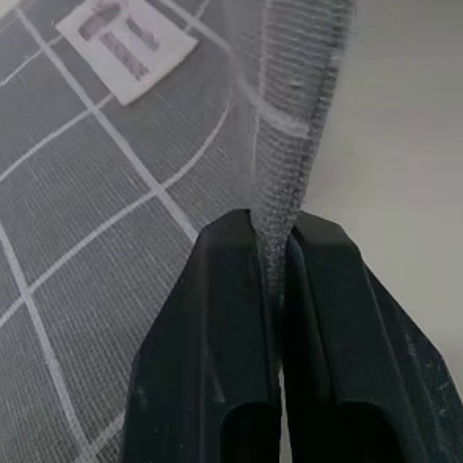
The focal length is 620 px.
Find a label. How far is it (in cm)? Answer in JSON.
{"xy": [132, 46], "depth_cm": 18.3}
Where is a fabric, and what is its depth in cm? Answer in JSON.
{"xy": [69, 198], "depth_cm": 15.4}
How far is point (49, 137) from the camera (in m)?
0.178
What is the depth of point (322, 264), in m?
0.073
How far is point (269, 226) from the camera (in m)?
0.080
